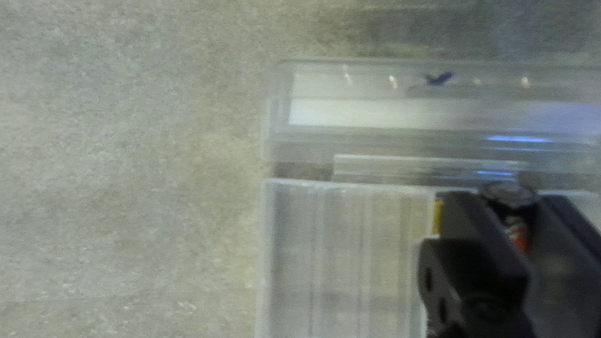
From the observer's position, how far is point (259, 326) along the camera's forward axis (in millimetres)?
206

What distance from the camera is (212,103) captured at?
0.213m

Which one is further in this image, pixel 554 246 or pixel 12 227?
pixel 12 227

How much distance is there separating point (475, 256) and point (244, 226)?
0.302ft

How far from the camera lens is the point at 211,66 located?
0.214 m

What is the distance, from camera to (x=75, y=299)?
203 mm

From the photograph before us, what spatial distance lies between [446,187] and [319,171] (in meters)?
0.042

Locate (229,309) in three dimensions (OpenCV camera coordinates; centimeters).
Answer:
(-2.4, 4.7, 20.6)

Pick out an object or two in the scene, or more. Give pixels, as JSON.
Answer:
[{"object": "clear container", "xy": [343, 266]}, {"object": "raised lid", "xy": [438, 111]}, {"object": "dark battery", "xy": [510, 198]}]

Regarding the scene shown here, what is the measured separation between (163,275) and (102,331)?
1.10 inches

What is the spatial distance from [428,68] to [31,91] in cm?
13.5

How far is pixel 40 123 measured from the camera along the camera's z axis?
208mm

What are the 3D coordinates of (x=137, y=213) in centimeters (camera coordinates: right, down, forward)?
(-5.5, 1.5, 20.7)

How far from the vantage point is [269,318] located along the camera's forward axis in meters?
0.207

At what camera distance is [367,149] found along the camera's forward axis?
8.35 inches

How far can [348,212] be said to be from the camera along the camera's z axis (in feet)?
0.693

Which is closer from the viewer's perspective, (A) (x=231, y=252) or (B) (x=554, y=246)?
(B) (x=554, y=246)

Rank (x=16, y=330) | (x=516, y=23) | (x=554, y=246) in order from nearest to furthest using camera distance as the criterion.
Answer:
1. (x=554, y=246)
2. (x=16, y=330)
3. (x=516, y=23)
